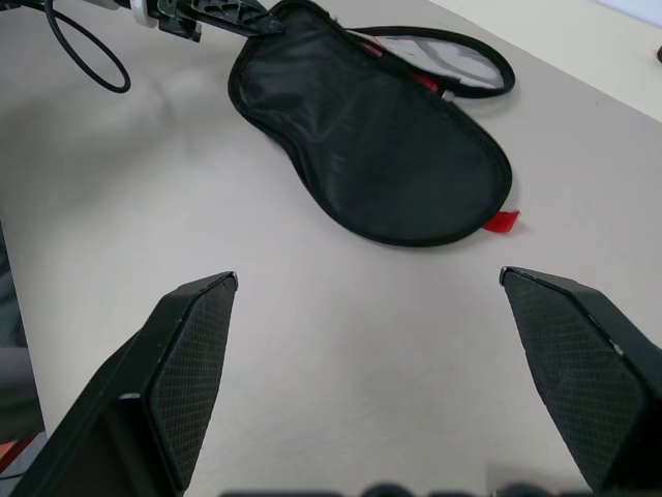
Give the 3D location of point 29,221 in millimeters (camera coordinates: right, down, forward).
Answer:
(-246, -22, 337)

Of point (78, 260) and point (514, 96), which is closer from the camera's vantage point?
point (78, 260)

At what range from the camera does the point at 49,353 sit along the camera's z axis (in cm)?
26.8

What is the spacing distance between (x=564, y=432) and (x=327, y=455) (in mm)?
167

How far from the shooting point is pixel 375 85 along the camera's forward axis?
399 millimetres

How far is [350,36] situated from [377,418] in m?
0.367

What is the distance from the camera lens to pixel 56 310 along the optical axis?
0.288 metres

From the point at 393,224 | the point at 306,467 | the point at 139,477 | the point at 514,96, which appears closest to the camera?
the point at 139,477

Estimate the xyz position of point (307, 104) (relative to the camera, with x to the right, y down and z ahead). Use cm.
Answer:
(-1.4, -13.4, 37.9)

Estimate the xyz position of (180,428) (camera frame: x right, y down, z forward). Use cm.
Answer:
(-2.4, 3.1, 6.8)

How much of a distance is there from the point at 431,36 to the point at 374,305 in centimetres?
38.2

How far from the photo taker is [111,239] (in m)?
0.320

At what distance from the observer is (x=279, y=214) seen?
328mm

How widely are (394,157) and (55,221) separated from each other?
0.950 feet

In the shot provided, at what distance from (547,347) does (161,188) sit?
329 millimetres

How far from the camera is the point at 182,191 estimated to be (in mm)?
344

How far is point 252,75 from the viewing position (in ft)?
1.302

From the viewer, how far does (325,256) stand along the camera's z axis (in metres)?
0.303

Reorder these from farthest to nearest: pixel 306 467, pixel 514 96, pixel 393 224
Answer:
pixel 514 96 → pixel 393 224 → pixel 306 467

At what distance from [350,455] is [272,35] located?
38.4cm

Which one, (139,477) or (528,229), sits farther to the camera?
(528,229)

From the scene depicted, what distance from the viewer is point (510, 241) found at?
0.312 meters

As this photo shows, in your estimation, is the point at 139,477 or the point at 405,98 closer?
the point at 139,477
